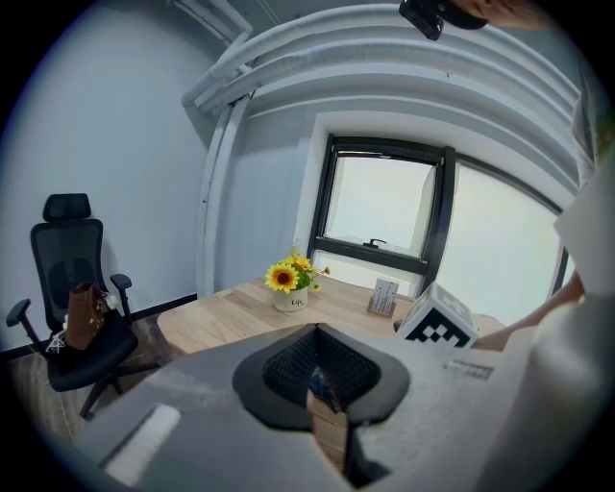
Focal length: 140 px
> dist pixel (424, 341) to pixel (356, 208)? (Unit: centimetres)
approx. 107.8 centimetres
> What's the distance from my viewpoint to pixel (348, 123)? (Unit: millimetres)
approx. 819 millimetres
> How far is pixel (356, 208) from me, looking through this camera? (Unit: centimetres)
approx. 107.3 centimetres
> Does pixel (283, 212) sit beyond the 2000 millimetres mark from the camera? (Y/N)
N
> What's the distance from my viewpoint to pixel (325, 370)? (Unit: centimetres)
approx. 8.5 centimetres
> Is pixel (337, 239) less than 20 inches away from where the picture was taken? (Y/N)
N
